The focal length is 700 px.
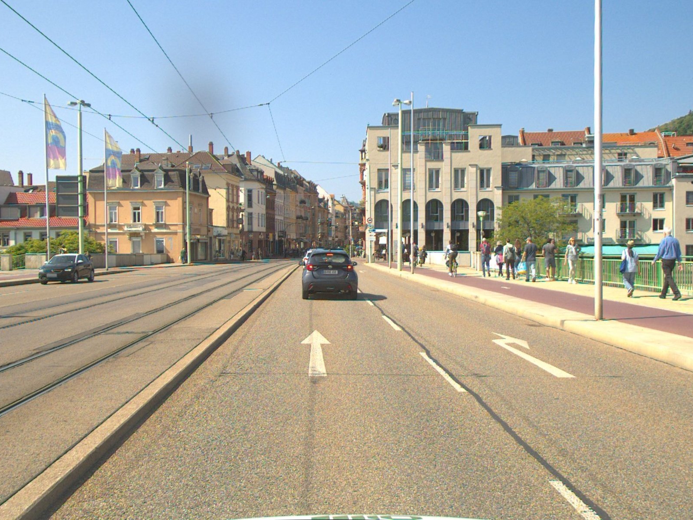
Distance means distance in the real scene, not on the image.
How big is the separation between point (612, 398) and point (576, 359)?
8.63ft

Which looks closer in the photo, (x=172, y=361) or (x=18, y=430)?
(x=18, y=430)

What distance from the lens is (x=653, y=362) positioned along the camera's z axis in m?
9.86

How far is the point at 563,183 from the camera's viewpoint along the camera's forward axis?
260 feet

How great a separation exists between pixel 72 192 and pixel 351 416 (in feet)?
142

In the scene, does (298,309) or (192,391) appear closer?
(192,391)

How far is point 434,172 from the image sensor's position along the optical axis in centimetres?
7911

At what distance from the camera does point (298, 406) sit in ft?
22.3

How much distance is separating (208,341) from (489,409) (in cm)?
547

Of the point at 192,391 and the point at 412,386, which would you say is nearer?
the point at 192,391

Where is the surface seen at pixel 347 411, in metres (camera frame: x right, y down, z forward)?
(0.00, 1.37, 6.70)

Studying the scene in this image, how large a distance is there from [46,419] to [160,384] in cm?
165

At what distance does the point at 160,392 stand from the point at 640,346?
7.45 m

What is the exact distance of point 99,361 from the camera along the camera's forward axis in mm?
9203

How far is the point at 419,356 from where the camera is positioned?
10.1 metres

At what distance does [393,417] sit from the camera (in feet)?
21.1

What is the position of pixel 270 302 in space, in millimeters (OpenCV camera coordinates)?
(-2193, 1171, 20216)

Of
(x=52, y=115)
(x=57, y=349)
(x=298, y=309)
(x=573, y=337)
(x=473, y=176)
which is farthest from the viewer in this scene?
(x=473, y=176)

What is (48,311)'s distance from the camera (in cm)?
1637

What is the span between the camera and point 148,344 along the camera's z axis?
1058 cm

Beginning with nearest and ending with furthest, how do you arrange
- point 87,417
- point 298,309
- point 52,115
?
point 87,417 → point 298,309 → point 52,115

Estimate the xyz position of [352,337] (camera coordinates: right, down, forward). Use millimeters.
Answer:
(101, 1319, 12462)

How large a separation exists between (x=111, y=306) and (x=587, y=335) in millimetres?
11757
